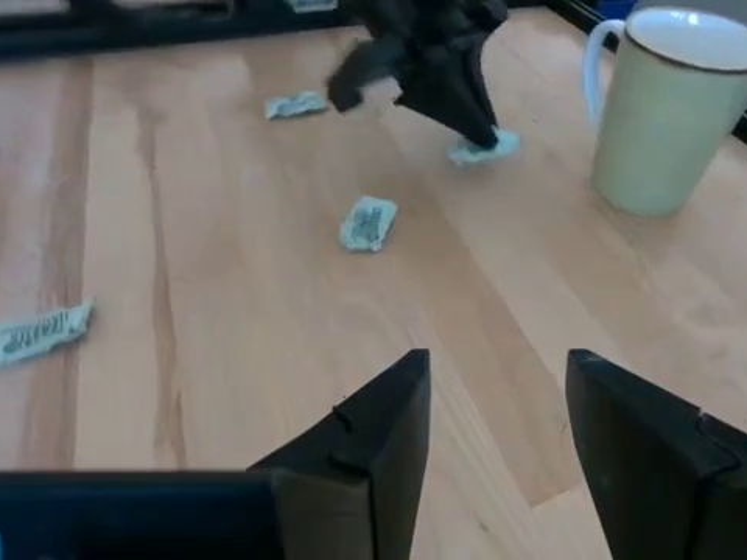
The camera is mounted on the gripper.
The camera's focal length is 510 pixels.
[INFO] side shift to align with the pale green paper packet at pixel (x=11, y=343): Left by 24.4 centimetres
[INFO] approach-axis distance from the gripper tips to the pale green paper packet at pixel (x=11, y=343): 14.3 centimetres
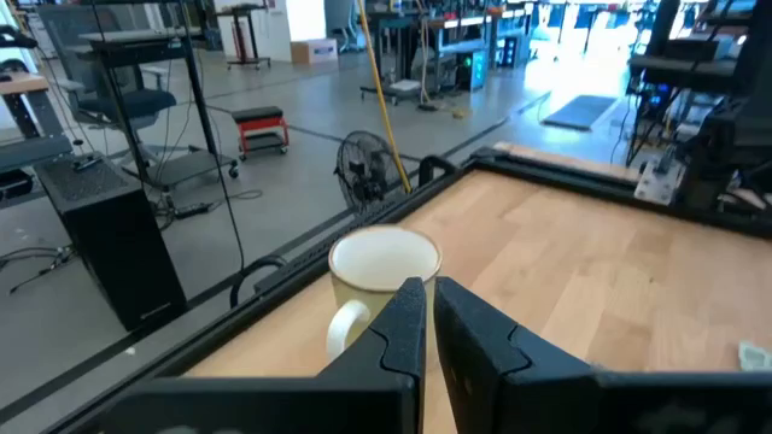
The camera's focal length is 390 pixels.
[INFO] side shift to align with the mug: Left by 1.5 centimetres
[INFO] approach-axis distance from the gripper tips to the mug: 23.2 centimetres
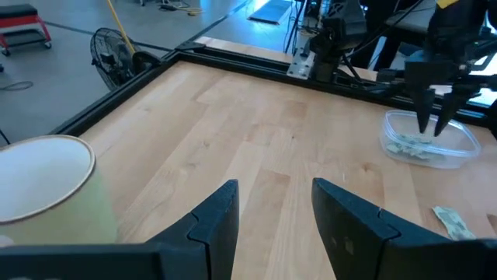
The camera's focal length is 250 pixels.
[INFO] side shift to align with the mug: Left by 16.2 centimetres
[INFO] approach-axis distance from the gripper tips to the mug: 6.9 centimetres
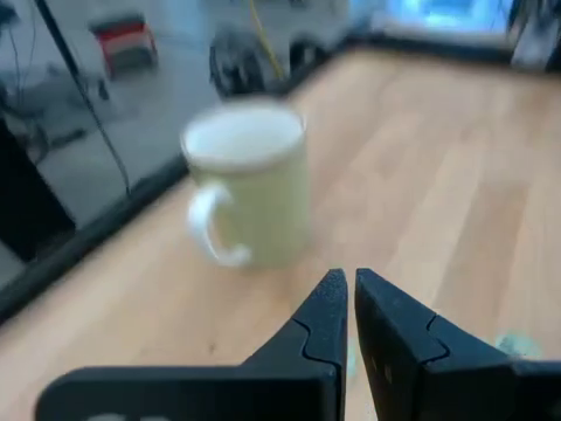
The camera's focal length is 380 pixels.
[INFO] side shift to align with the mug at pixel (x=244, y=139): Left by 6.5 centimetres
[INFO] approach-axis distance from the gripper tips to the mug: 21.3 centimetres
